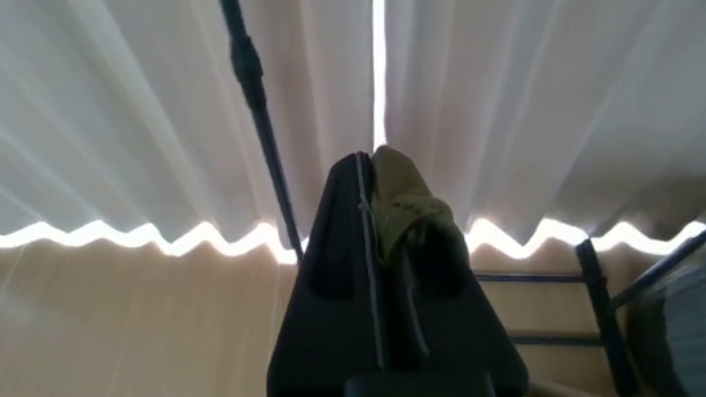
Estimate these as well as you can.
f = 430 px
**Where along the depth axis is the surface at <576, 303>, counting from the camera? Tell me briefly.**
Estimated at 45.5 inches.

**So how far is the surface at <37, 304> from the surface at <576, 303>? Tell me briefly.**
Looks like 59.6 inches.

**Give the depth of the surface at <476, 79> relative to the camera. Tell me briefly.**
Close to 29.5 inches.

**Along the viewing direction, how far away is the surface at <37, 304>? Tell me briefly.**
Close to 48.8 inches.

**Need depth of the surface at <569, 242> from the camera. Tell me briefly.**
The camera is 48.9 inches from the surface at <569, 242>.

